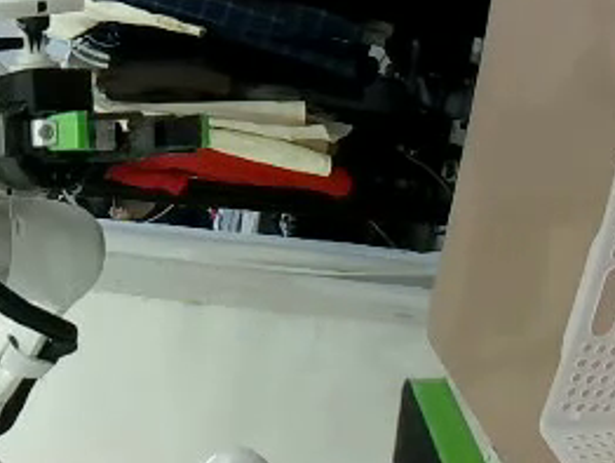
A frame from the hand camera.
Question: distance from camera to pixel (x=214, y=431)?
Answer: 204.8 cm

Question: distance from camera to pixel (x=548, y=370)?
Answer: 74.4 cm

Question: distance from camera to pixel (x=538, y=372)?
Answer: 75.9 cm

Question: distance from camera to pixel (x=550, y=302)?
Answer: 75.8 cm

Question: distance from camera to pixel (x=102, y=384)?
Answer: 195.6 cm

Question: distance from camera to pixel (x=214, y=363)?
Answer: 199.2 cm

